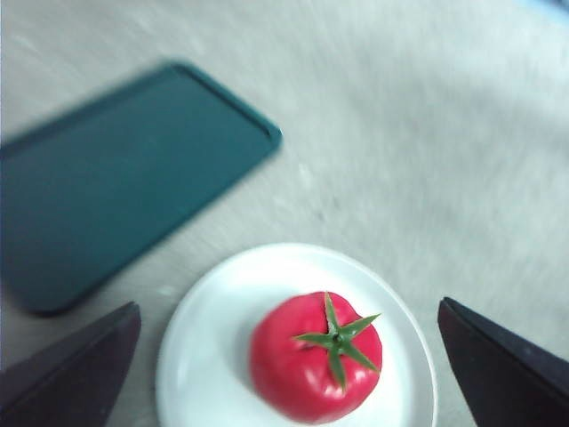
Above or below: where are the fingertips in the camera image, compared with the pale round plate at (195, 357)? The fingertips appear above the pale round plate at (195, 357) in the camera image.
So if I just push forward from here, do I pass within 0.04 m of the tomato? no
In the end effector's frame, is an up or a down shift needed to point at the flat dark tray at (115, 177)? Move down.
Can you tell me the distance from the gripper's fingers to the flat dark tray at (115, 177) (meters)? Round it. 0.28 m away.
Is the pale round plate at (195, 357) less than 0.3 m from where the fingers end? yes
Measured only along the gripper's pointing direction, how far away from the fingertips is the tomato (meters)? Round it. It's 0.08 m.
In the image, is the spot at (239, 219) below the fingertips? No.
